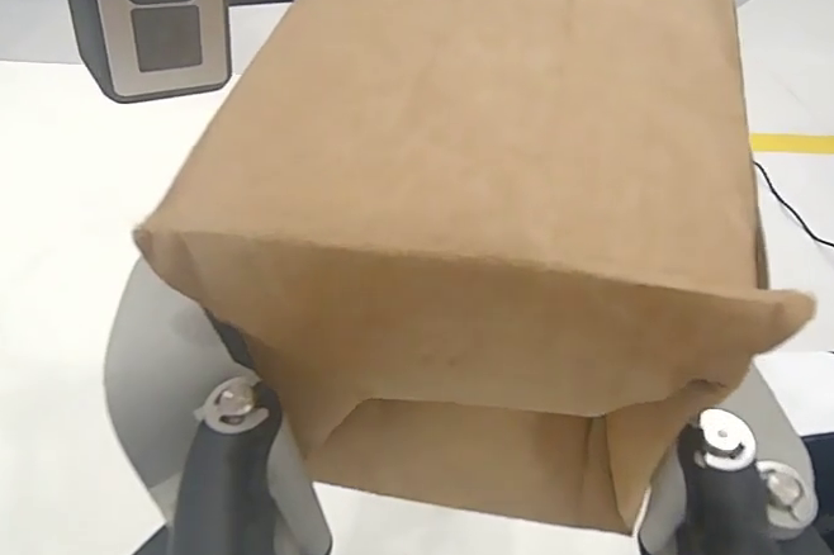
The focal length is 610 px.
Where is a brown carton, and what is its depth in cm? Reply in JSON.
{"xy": [468, 209], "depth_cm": 7.9}
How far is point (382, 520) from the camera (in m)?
0.31
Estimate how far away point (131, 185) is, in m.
0.46
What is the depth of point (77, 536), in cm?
28.2
